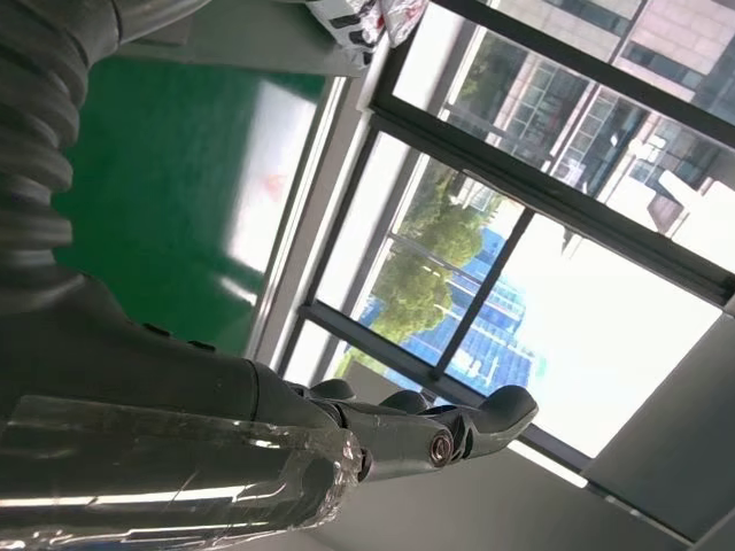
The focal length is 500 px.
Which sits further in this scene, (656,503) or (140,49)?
(656,503)

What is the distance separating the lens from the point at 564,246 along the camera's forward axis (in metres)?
2.398

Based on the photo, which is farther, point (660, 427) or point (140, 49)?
point (660, 427)

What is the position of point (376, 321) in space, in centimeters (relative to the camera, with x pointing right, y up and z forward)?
(5.6, -27.1, 288.1)

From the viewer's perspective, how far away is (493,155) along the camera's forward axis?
7.739 feet

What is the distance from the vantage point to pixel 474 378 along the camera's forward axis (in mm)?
2791

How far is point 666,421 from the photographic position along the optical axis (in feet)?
8.052

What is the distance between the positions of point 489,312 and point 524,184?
71.5 centimetres

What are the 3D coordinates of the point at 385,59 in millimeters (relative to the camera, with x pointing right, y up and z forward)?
(89, 1031, 2359)

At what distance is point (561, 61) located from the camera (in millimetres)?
2152

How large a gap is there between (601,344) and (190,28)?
101.71 inches

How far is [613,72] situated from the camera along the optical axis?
2096 mm

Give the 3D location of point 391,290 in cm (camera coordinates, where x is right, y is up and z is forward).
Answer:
(13.9, -8.8, 280.0)

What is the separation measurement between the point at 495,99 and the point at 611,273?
1.026 metres

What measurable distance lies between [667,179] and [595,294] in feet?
2.090

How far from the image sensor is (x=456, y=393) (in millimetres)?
2793

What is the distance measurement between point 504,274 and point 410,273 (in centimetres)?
51.3

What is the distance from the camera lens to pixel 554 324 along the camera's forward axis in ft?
8.332

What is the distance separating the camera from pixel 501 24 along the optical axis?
86.26 inches

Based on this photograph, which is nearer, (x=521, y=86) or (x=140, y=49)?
(x=140, y=49)

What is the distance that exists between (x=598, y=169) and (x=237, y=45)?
2163 mm
